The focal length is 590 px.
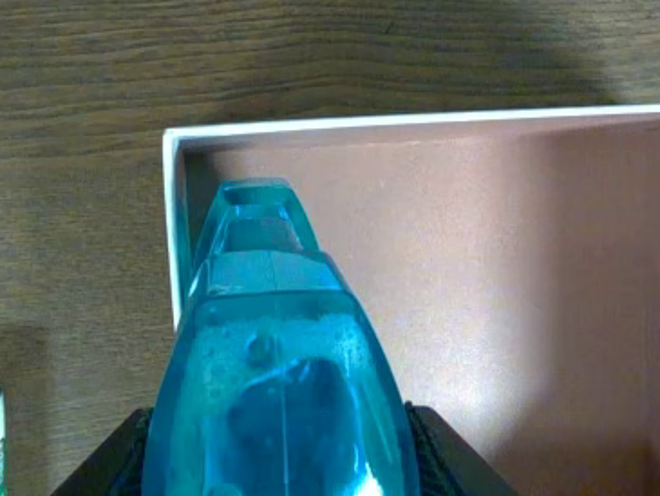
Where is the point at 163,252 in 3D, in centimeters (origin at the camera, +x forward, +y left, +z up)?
(21.9, 6.3, -0.2)

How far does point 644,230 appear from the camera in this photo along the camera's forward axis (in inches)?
10.11

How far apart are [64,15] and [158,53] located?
0.117ft

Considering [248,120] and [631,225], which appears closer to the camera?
[248,120]

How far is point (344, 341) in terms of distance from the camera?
7.6cm

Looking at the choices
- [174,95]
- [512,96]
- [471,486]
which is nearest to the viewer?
[471,486]

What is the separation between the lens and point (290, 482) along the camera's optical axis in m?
0.070

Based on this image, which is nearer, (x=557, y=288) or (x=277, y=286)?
(x=277, y=286)

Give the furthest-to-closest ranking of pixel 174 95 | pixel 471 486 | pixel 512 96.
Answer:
pixel 512 96 → pixel 174 95 → pixel 471 486

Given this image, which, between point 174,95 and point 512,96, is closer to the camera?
point 174,95

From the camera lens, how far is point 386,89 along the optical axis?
9.01 inches

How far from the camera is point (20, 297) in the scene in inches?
8.28

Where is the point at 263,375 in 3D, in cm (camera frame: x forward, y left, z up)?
(7.3, 0.8, -1.6)

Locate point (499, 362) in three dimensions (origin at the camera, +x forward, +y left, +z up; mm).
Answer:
(250, -70, -48)

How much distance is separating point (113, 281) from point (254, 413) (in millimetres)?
162

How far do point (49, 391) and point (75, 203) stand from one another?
0.236 feet

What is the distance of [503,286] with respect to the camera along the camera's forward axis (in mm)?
247

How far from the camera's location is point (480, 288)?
9.65 inches

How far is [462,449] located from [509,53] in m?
0.197

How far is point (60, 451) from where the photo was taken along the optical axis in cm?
21.9

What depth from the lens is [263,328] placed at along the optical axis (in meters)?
0.075

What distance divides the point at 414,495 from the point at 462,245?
6.84 inches

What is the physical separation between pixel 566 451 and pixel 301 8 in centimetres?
21.4
